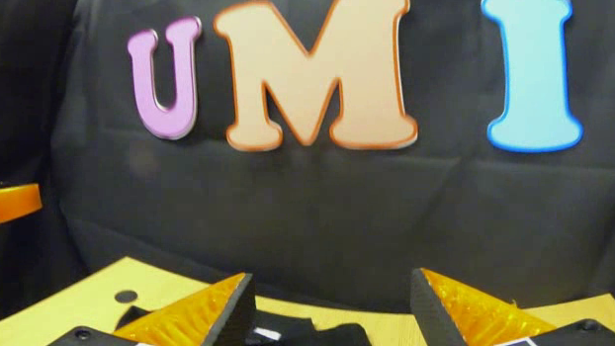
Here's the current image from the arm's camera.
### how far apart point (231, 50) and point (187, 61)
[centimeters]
Just about 12 cm.

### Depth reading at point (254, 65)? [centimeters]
Somewhere near 56 cm.

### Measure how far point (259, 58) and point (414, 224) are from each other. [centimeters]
Just about 43 cm.

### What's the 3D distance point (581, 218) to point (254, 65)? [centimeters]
Around 67 cm, point to point.

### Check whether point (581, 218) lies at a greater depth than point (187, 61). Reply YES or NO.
NO

